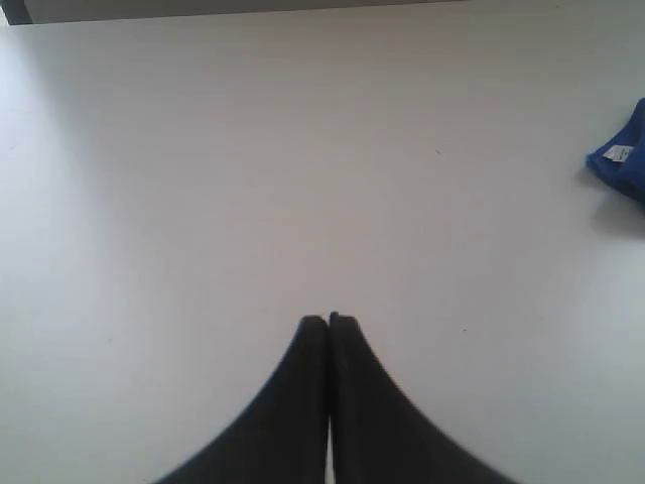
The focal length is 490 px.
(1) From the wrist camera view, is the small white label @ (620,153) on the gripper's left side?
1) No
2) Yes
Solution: 1) No
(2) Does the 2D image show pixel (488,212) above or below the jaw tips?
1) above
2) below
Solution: 1) above
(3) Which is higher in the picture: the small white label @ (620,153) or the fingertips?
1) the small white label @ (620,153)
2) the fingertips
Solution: 1) the small white label @ (620,153)
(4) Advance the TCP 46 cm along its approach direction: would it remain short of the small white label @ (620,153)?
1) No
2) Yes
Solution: 1) No
